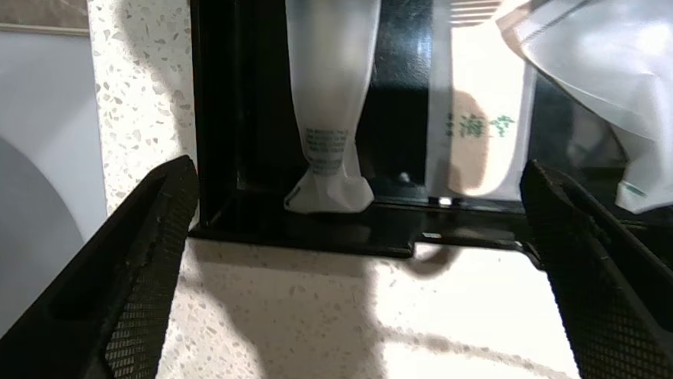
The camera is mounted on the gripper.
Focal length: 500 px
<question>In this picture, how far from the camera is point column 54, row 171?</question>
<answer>approx. 19.7 in</answer>
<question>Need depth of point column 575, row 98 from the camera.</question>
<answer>approx. 6.9 in</answer>
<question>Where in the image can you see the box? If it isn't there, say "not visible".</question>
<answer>column 303, row 234</answer>
